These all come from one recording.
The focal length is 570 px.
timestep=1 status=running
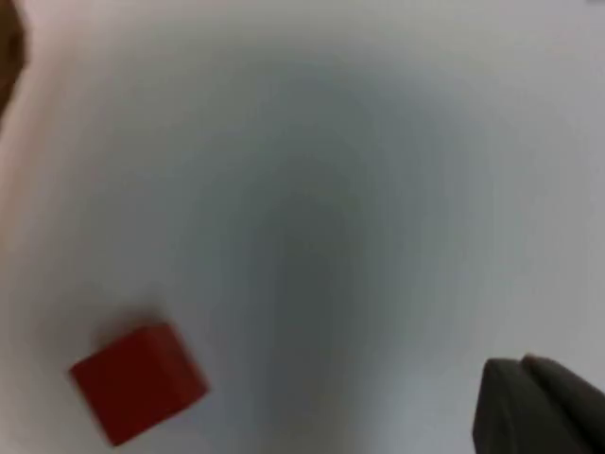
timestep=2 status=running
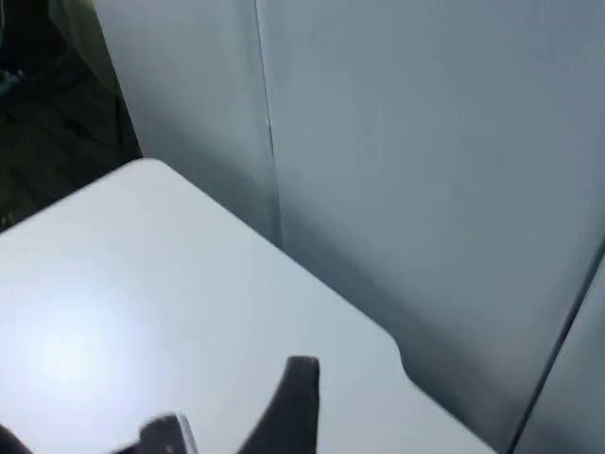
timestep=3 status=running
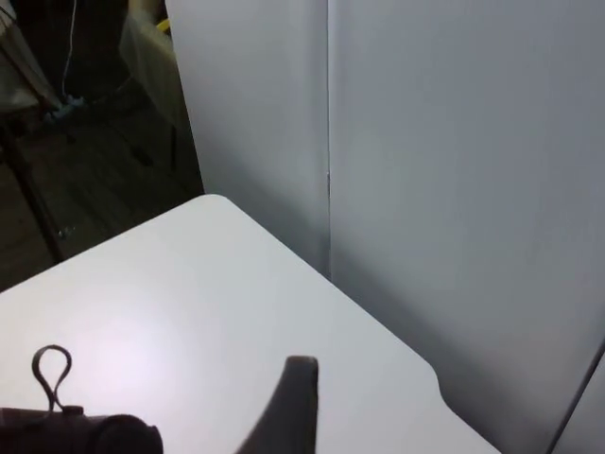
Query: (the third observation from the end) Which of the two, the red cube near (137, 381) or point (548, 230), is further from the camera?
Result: Point (548, 230) is deeper.
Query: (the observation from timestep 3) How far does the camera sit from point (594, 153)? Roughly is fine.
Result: The camera is 0.40 meters from point (594, 153).
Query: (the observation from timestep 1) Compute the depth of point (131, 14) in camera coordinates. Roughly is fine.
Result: It's about 0.40 meters away.
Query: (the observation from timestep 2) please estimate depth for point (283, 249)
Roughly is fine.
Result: Somewhere near 0.79 meters.
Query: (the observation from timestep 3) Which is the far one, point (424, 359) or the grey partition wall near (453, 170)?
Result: I'd go with point (424, 359).
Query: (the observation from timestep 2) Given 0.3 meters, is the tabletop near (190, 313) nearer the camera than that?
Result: Nope.
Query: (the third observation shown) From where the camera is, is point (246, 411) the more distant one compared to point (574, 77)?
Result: Yep.
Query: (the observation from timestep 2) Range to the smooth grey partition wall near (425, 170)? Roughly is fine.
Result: Roughly 0.48 meters.
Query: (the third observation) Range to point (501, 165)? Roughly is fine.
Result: 0.47 meters from the camera.
